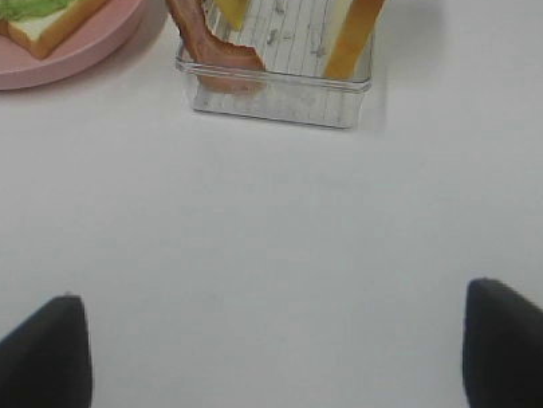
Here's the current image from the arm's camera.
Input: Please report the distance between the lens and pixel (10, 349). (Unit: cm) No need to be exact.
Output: Roughly 10 centimeters.
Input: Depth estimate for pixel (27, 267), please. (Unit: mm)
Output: The depth is 403 millimeters.
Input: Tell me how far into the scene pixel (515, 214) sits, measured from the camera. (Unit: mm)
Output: Its depth is about 433 millimeters.
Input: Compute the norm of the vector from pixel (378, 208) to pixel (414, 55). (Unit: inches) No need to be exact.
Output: About 6 inches.
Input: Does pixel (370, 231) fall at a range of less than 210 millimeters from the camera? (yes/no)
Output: no
